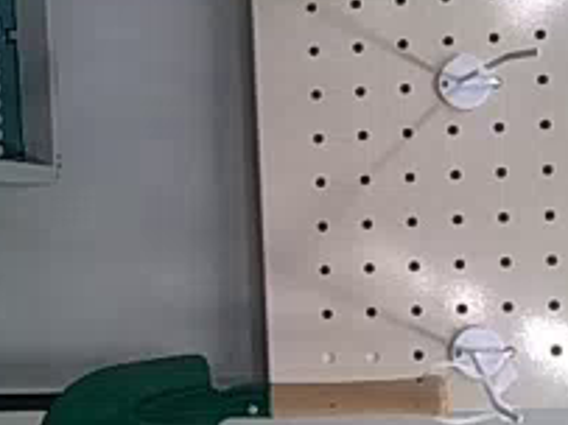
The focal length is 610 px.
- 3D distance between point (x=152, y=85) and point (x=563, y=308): 31.7 cm.
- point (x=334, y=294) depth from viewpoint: 40.2 cm.
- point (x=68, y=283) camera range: 43.8 cm.
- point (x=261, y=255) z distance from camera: 43.2 cm.
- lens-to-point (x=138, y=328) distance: 43.6 cm.
